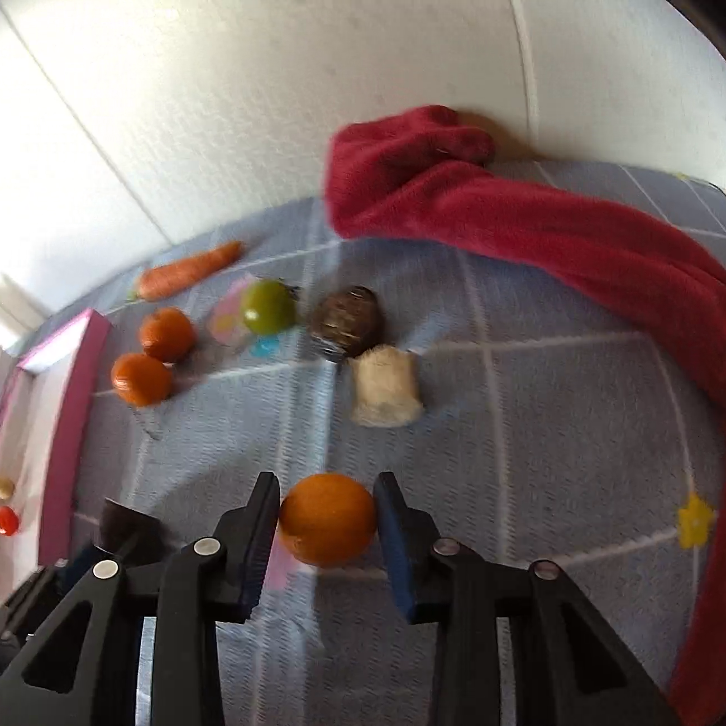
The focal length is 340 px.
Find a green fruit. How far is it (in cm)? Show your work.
Pixel: (266, 306)
Endpoints: (266, 279), (270, 335)
Span in the image = sqrt((270 - 266)^2 + (335 - 279)^2) = 56 px
Real span ≈ 3.3 cm
Depth = focal length * real span / span in the image = 340 * 3.3 / 56 = 20.0 cm
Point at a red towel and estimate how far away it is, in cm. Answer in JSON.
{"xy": [409, 175], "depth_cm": 17.8}
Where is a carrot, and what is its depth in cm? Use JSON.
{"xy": [163, 281], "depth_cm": 25.9}
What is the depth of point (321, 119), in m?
0.22
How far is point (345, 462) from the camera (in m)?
0.15
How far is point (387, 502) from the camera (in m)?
0.10
